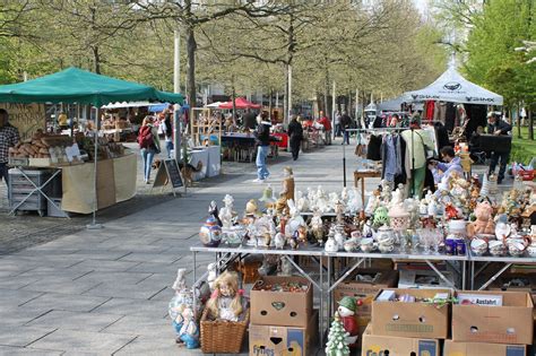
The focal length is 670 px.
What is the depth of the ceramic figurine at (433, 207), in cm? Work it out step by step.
Edge pixels: (434, 196), (430, 215)
Actual size: about 21.2 cm
Size in the image = sqrt((434 - 430)^2 + (215 - 196)^2) = 19 px
Distance from the camera = focal length * actual size / size in the image = 670 * 21.2 / 19 = 747.6 cm
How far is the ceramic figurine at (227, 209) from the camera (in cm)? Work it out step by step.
Edge pixels: (230, 194), (224, 227)
Actual size: about 30.9 cm
Size in the image = sqrt((230 - 224)^2 + (227 - 194)^2) = 34 px
Distance from the camera = focal length * actual size / size in the image = 670 * 30.9 / 34 = 608.9 cm
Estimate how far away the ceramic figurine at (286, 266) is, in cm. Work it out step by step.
Edge pixels: (284, 256), (284, 275)
Actual size: about 18.3 cm
Size in the image = 275 - 256 = 19 px
Distance from the camera = focal length * actual size / size in the image = 670 * 18.3 / 19 = 645.3 cm
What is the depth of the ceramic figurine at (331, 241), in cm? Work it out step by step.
Edge pixels: (331, 233), (331, 252)
Actual size: about 15.5 cm
Size in the image = 252 - 233 = 19 px
Distance from the camera = focal length * actual size / size in the image = 670 * 15.5 / 19 = 546.6 cm
